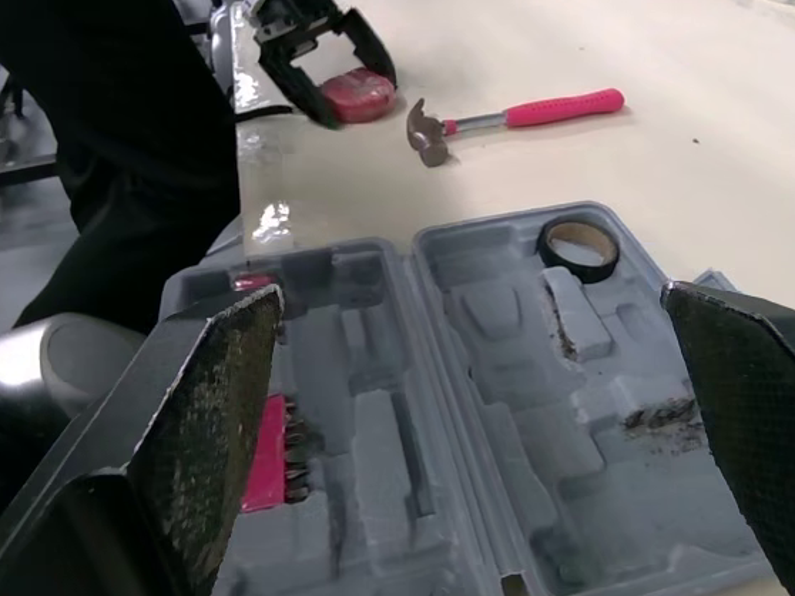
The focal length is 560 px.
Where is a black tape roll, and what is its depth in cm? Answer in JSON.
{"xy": [572, 231], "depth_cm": 30.8}
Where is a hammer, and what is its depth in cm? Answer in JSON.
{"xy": [426, 133], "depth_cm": 40.3}
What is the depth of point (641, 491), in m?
0.211
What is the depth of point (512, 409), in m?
0.237
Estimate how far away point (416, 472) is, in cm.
21.6
